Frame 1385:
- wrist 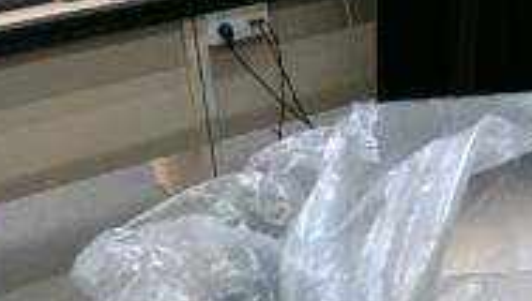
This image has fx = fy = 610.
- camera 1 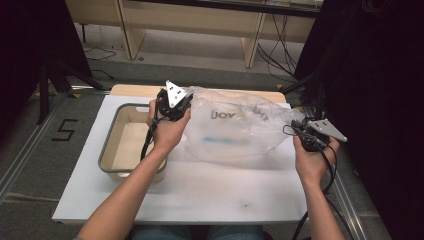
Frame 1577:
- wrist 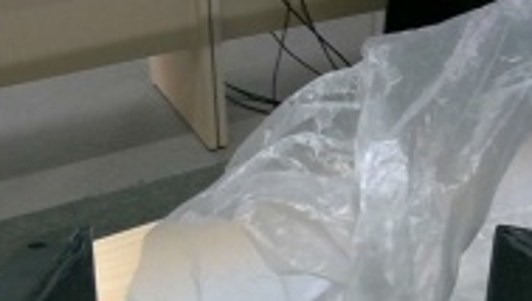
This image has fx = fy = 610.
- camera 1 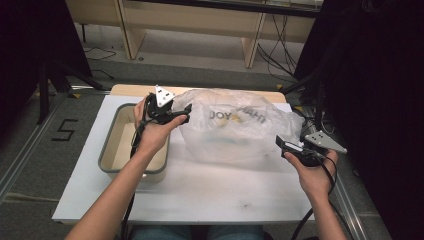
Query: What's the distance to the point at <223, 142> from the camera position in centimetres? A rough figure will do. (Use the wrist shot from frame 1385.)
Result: roughly 172 centimeters
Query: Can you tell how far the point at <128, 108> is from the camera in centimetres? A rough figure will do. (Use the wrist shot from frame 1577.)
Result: roughly 211 centimeters
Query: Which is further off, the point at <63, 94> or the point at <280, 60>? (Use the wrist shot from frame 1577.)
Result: the point at <63, 94>
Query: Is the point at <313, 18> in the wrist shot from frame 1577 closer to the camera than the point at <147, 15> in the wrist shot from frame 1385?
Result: no
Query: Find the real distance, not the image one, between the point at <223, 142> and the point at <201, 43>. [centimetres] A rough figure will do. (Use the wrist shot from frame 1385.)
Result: roughly 29 centimeters
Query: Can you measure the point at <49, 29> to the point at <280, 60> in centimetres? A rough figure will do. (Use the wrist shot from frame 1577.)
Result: roughly 65 centimeters
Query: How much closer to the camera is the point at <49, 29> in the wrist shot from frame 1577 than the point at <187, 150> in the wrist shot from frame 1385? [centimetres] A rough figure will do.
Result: 22 centimeters
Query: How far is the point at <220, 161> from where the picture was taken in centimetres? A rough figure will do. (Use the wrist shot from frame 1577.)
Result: roughly 182 centimeters
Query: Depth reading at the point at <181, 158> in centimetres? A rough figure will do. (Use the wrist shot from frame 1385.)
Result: roughly 190 centimeters
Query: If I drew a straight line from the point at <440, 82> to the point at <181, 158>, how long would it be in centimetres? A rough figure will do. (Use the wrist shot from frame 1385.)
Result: roughly 83 centimeters
